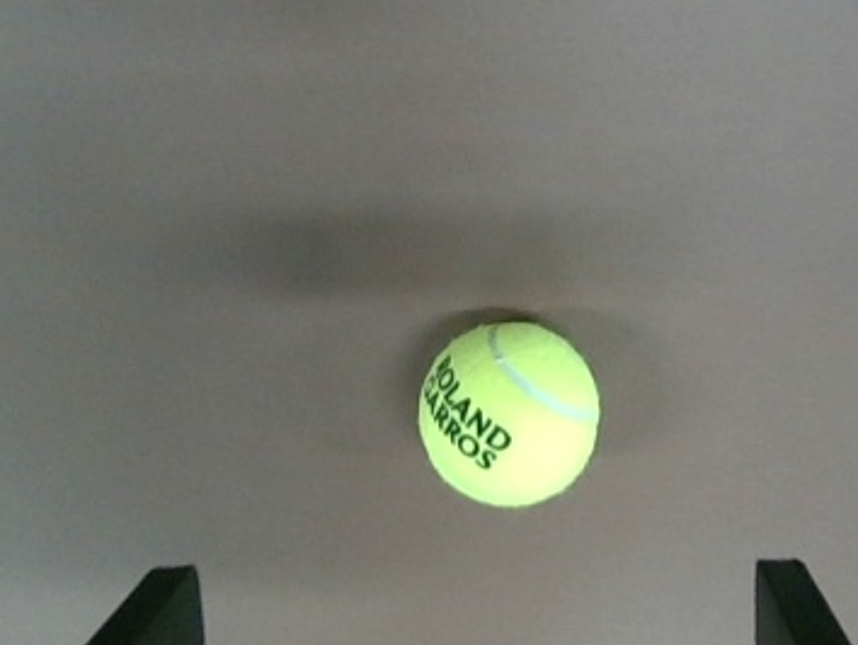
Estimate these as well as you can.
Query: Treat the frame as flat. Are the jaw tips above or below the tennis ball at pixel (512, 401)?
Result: below
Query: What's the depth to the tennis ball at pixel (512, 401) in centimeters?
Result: 32.1
